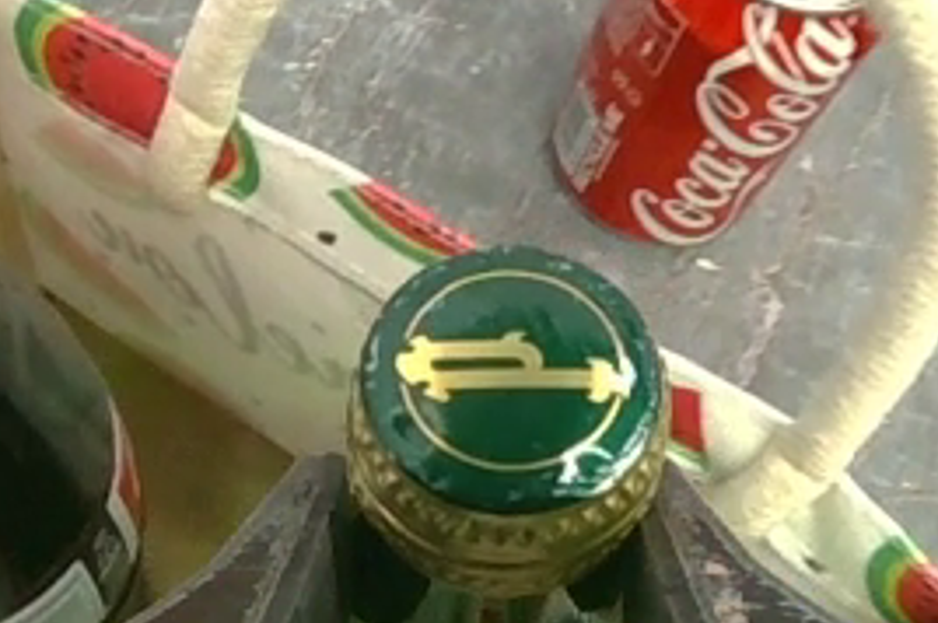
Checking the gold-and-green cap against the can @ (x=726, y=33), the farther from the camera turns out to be the can.
